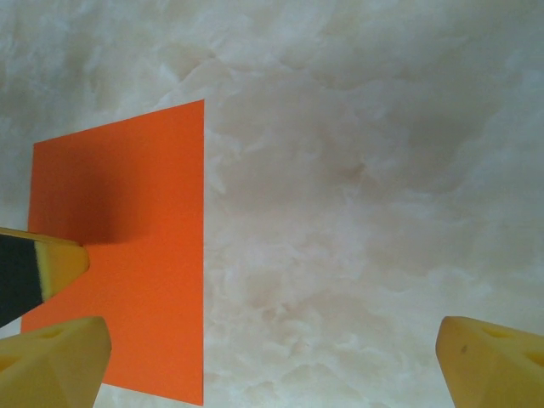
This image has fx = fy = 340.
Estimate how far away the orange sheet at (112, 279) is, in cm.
25.4
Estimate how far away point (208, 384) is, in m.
0.202
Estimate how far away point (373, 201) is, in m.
0.171
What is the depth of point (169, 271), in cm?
22.3
